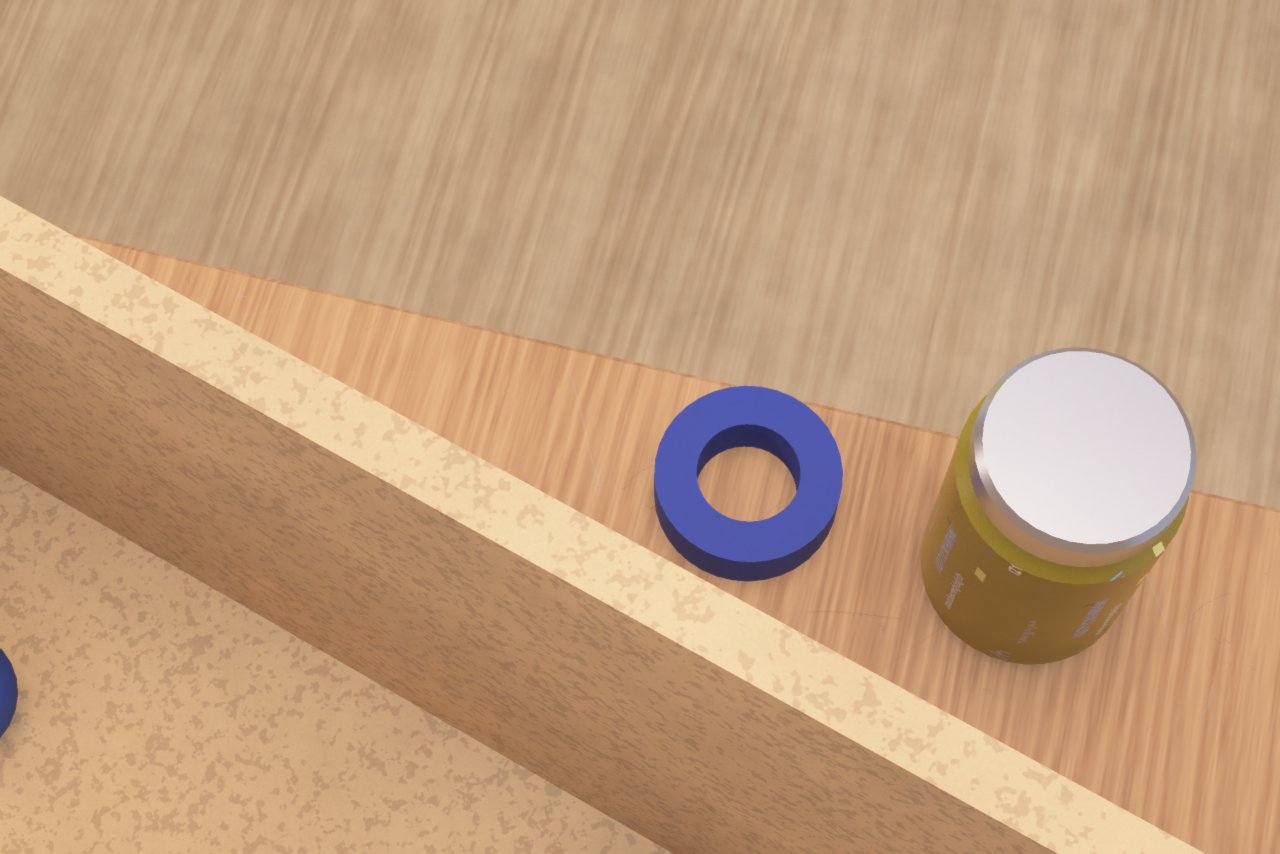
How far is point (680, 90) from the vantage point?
1.538m

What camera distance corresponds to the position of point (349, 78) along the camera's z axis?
1543 millimetres

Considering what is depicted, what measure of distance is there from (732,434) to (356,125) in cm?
93.1

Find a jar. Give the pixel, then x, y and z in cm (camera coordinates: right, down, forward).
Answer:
[1056,504], at (10.9, 2.0, 54.7)

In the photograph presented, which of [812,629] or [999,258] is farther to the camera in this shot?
[999,258]

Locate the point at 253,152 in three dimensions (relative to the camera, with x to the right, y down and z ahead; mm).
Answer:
(-281, -199, 1520)

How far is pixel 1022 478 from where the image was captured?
550 mm

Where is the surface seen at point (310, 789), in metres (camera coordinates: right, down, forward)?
(-0.098, 0.108, 0.622)

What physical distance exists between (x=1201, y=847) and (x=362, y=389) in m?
0.295

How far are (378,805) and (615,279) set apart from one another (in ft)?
2.915

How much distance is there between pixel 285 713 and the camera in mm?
631

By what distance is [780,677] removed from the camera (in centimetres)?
41.1

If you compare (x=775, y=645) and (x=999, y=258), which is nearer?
(x=775, y=645)

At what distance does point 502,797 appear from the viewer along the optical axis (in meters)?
0.621

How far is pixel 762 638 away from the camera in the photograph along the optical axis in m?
0.414

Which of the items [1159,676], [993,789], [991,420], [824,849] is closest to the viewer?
[993,789]

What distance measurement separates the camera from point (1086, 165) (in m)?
1.513

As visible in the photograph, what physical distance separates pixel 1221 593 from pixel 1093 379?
0.123 m
